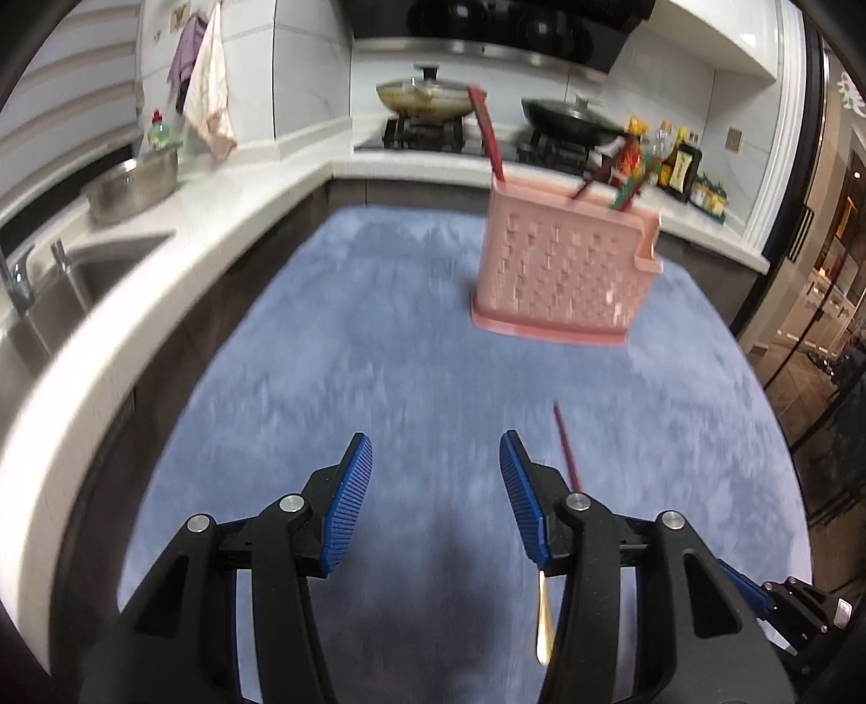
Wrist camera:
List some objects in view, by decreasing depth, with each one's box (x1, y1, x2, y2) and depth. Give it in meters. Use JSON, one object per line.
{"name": "gas stove", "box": [355, 118, 601, 177], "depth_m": 0.863}
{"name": "black wok", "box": [522, 99, 627, 148], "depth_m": 0.678}
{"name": "pink plastic basket", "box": [471, 174, 663, 345], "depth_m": 0.280}
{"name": "red chopstick", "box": [468, 86, 505, 182], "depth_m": 0.231}

